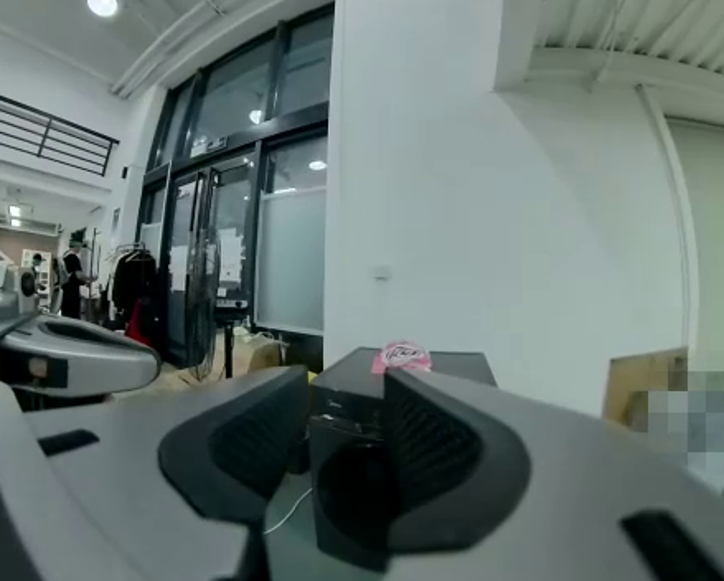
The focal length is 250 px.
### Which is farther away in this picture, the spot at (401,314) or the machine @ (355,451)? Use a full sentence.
Out of the spot at (401,314) and the machine @ (355,451), the one further from the camera is the spot at (401,314).

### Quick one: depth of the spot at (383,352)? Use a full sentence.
From the viewpoint of this photo, the spot at (383,352) is 1.05 m away.

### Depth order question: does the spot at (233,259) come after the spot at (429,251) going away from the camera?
Yep

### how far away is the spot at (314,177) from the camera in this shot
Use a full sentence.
From the look of it, the spot at (314,177) is 2.00 m from the camera.

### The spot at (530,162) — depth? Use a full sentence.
In this image, the depth of the spot at (530,162) is roughly 1.16 m.

